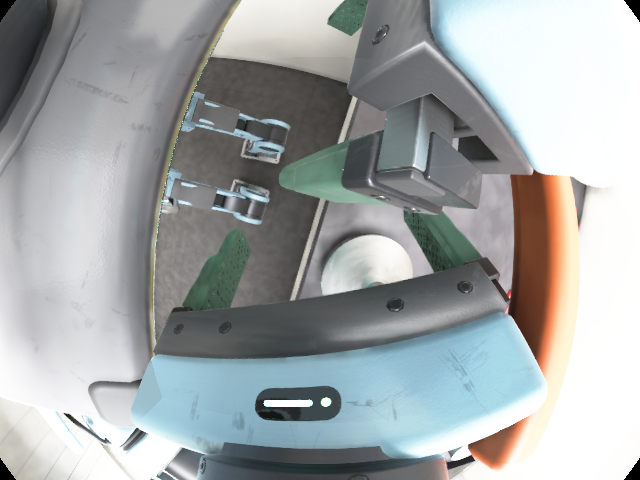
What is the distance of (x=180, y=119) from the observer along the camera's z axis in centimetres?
7.1

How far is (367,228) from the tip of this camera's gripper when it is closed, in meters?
0.135

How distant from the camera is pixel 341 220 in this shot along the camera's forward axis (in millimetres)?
271

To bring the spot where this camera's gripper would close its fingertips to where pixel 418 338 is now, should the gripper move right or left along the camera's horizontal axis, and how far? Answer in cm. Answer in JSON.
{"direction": "right", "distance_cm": 2.2}

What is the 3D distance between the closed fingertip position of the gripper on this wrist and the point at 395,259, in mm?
129

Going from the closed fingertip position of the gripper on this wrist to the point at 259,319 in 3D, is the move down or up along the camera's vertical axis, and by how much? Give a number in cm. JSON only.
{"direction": "down", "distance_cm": 3.4}

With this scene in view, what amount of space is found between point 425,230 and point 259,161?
1110 millimetres

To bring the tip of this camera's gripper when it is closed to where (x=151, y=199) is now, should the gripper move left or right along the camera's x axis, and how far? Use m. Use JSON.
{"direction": "left", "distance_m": 0.059}

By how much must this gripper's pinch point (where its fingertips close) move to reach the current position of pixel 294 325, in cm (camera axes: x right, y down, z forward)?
(-0.8, 3.4, -9.2)

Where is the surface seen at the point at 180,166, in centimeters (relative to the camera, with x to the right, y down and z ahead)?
(-75.0, -39.5, 105.8)

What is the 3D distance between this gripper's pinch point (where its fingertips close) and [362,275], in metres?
0.110

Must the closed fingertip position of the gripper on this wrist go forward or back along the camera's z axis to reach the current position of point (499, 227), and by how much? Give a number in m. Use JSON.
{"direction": "forward", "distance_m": 0.135}

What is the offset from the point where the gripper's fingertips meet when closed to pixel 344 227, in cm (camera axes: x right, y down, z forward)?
(2.8, -0.4, 12.1)

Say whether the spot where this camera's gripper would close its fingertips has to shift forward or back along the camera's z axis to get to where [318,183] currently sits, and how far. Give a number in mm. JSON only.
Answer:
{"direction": "back", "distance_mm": 81}

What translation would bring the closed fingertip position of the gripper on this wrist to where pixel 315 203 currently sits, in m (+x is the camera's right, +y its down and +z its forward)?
(-0.023, -0.170, 0.994)

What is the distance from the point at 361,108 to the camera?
9.64 inches

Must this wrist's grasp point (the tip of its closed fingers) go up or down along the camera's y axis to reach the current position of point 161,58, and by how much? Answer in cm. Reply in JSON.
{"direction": "up", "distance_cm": 4.7}

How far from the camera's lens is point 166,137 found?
0.061 meters

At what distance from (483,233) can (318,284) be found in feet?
0.829

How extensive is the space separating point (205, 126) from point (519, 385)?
695 millimetres
